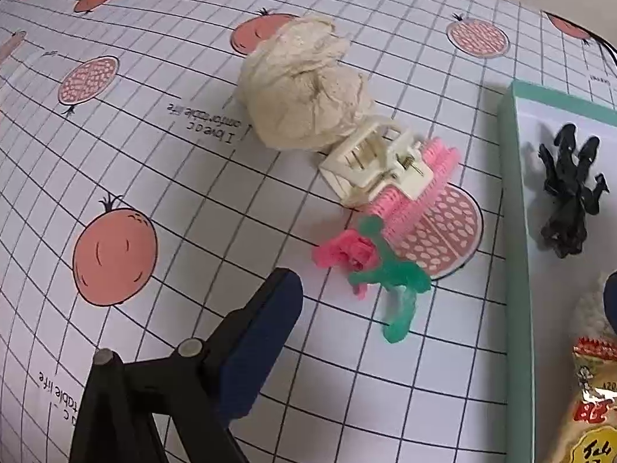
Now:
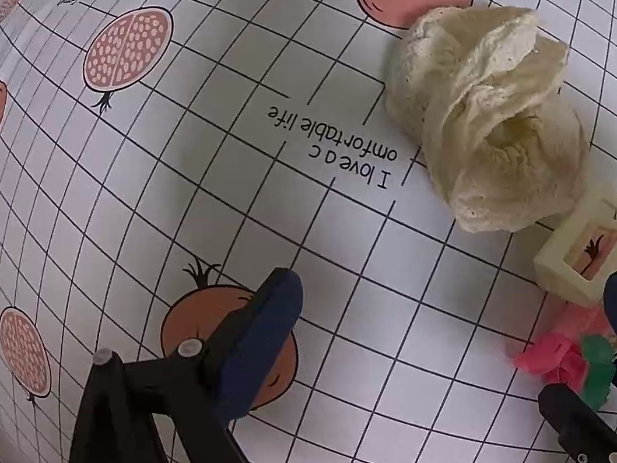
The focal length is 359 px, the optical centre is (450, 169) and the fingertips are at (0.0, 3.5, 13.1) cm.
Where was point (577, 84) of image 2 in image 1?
[385, 73]
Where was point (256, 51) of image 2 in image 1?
[166, 76]
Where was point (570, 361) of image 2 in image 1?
[358, 250]
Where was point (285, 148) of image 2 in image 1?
[173, 125]
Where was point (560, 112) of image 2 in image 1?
[343, 73]
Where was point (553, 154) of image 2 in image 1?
[336, 99]
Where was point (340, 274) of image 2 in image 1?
[193, 197]
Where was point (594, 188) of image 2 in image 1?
[373, 119]
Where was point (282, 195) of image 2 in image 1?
[167, 151]
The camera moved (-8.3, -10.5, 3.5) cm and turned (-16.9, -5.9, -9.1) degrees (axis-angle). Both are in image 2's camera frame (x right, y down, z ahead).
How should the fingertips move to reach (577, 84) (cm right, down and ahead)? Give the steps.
In image 1: (385, 73)
Lens distortion: small
Without the rotation = (385, 73) rotated by (16.9, 5.9, 9.1) degrees = (443, -60)
Shift in y = -60 − 84 = -144 px
Pixels from centre = -60 − 169 = -229 px
Depth = (focal length × move down − pixels from centre × move ahead) / shift = (359 × (-10.5) − (-229) × 3.5) / (-144) = (-3769.5 − (-801.5)) / (-144) = -2968 / (-144) = 20.6 cm
Right of the camera ≈ 7.7 cm
Down from the camera ≈ -5.3 cm
Offset = (right, down, depth) − fingertips = (7.7, -5.3, 20.6) − (0.0, 3.5, 13.1) = (7.7, -8.8, 7.5) cm
Between the fingers? no
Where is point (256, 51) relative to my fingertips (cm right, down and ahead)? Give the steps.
In image 1: (166, 76)
Lens distortion: too large to triangulate
Estimated depth ≈ 15.9 cm
Right of the camera ≈ -10.1 cm
Down from the camera ≈ -6.1 cm
Offset = (right, down, depth) − fingertips = (-10.1, -6.1, 15.9) − (0.0, 3.5, 13.1) = (-10.1, -9.6, 2.8) cm
Between the fingers? no
